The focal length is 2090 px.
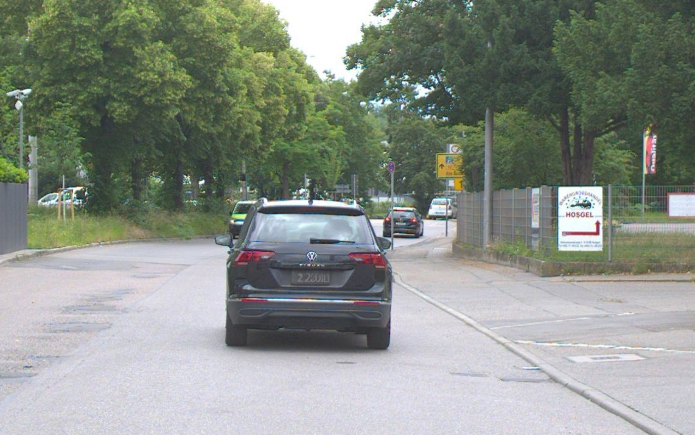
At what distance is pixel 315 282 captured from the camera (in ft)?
71.4

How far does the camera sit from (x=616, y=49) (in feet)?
142

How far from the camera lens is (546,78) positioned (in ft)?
165

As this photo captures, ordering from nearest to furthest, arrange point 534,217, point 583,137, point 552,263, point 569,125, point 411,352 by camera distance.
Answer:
point 411,352
point 552,263
point 534,217
point 583,137
point 569,125

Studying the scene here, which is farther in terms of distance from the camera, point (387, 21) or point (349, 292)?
point (387, 21)

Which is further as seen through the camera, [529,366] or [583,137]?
[583,137]

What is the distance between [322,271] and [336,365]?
165 centimetres

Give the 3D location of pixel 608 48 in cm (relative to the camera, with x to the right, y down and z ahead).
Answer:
(541, -348, 4347)

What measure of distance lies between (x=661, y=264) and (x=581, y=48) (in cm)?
559

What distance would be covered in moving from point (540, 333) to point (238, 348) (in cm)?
462

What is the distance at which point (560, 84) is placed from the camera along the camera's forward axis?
162 ft

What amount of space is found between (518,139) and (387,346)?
32497 mm

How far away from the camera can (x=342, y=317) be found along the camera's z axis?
2159 cm

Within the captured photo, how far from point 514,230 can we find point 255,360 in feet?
102

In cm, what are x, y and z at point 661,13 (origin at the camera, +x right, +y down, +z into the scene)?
(623, -400, 4158)

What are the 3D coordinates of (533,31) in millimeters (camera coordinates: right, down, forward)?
(4442, -4416, 50065)

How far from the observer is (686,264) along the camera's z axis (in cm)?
4034

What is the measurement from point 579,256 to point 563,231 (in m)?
0.93

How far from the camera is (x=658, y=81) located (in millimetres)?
41465

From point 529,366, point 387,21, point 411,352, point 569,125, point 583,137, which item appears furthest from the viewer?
point 387,21

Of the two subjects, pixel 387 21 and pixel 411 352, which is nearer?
pixel 411 352

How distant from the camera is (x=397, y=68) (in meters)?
64.0

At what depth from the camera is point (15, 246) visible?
173ft
